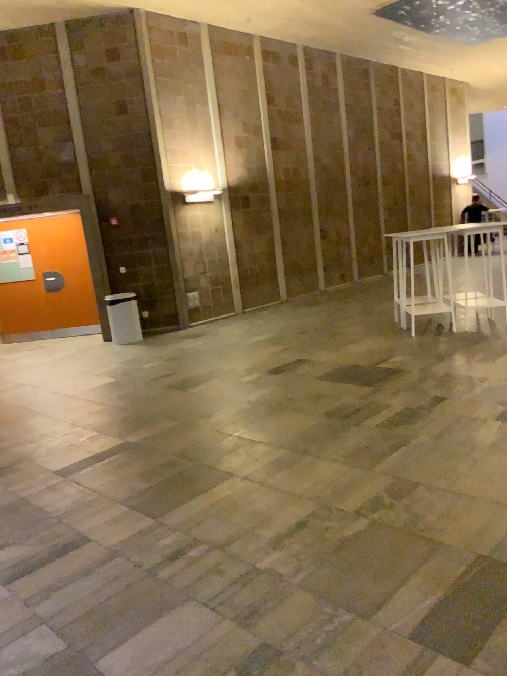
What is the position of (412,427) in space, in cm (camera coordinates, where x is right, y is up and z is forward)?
(106, -65, 374)

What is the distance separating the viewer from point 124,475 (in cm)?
354

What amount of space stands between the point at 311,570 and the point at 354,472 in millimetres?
930

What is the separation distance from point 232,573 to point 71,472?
1682 millimetres

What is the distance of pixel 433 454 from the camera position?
10.8ft

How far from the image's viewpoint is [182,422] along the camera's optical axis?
14.4 feet

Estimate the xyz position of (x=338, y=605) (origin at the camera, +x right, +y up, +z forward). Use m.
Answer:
(0.33, -1.04, 2.13)

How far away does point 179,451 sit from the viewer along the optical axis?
3.81 m

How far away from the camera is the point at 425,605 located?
2.07 m

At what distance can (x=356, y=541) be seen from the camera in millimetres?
2516

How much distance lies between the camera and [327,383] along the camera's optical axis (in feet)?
16.2

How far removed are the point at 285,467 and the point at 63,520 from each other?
1.29m

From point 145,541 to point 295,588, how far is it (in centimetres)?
86

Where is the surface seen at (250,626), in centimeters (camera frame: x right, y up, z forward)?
(-1, -109, 207)

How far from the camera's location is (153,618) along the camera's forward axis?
218 centimetres

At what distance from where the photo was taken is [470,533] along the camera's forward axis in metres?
2.47
